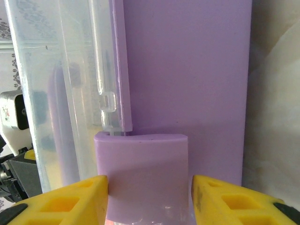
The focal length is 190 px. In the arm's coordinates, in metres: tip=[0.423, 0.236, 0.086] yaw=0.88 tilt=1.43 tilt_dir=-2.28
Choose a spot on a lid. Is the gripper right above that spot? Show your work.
Lid: at (56, 94)
Spot straight below the gripper: (284, 168)
Gap right in the image ~ -0.032 m
Gap up in the image ~ 0.040 m
Image right, in the arm's axes = (cos(yaw), sin(yaw)) = (cos(0.88), sin(0.88)) = (0.637, 0.771)
Image up, in the arm's axes = (-sin(yaw), cos(yaw)) = (-0.771, 0.637)
Move = gap right * image right + gap up * image up = -0.032 * (0.637, 0.771) + 0.040 * (-0.771, 0.637) = (-0.051, 0.001) m
Goal = tip + move = (0.423, 0.236) + (-0.051, 0.001) = (0.372, 0.237) m
Distance to move = sqrt((-0.051)**2 + 0.001**2) = 0.051 m
Lined up (within 0.02 m)? 0.051 >= 0.02, so no
